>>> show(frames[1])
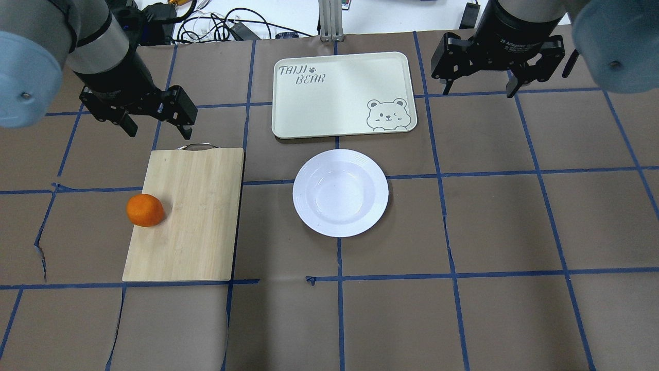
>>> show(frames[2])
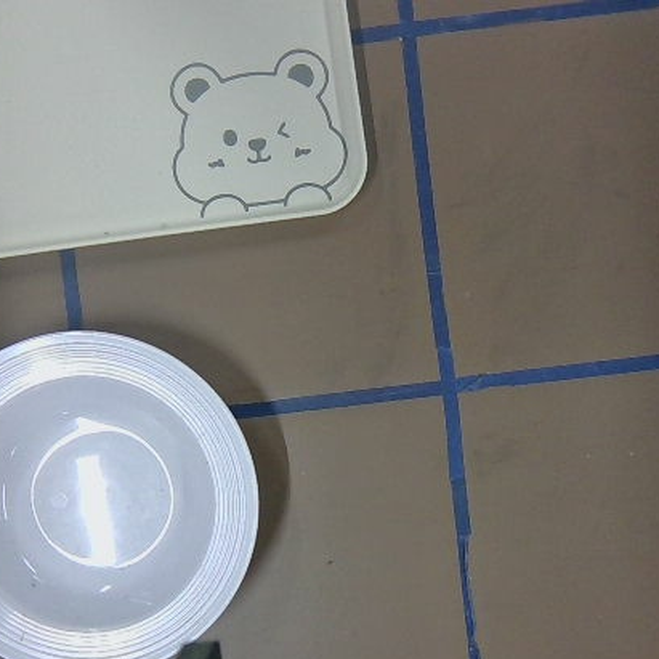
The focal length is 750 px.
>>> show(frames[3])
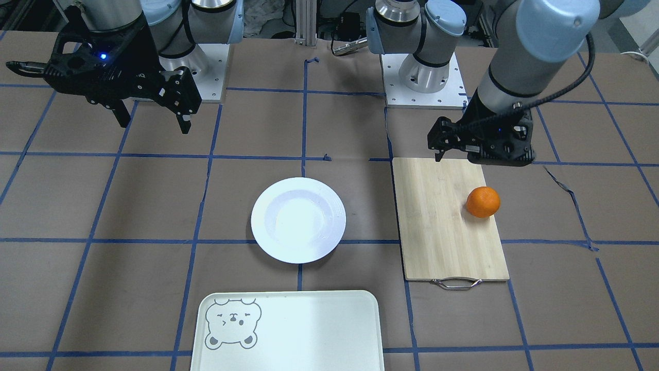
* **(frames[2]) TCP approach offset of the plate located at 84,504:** 335mm.
